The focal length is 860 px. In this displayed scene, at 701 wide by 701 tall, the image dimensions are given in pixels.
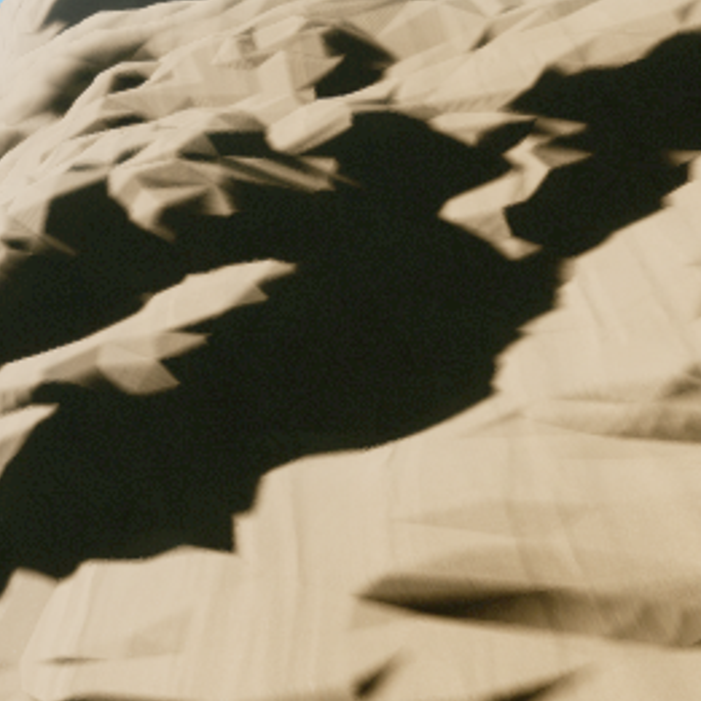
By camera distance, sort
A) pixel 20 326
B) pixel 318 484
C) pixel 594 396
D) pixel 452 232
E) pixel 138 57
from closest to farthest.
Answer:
1. pixel 594 396
2. pixel 318 484
3. pixel 452 232
4. pixel 20 326
5. pixel 138 57

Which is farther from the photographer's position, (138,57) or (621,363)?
(138,57)

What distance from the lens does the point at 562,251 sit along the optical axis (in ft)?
40.8

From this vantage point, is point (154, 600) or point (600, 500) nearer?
point (600, 500)

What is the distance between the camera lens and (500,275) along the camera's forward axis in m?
12.4

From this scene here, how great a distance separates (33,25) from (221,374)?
59.9m

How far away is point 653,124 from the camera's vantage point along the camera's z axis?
42.9 ft

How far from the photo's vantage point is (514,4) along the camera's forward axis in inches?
619

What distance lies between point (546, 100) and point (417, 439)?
20.6ft

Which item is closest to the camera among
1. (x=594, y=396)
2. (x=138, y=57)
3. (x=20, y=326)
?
(x=594, y=396)

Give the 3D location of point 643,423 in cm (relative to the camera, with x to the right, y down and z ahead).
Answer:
(305, 67, 932)

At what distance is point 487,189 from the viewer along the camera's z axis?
13.0m

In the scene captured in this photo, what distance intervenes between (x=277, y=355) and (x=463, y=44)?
7.35 metres

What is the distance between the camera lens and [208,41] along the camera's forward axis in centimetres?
1835

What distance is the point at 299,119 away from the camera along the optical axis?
1497 centimetres

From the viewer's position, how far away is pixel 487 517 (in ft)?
29.7

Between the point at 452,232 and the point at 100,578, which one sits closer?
the point at 100,578

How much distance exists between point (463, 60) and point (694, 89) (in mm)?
4212

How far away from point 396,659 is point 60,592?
5.54m

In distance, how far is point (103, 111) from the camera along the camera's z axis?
1837 centimetres

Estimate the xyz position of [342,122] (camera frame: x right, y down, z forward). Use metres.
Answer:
(-0.13, -3.90, 14.11)

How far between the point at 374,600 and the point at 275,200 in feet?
20.8

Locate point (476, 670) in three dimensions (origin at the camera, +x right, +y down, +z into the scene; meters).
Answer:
(1.14, 2.77, 8.55)
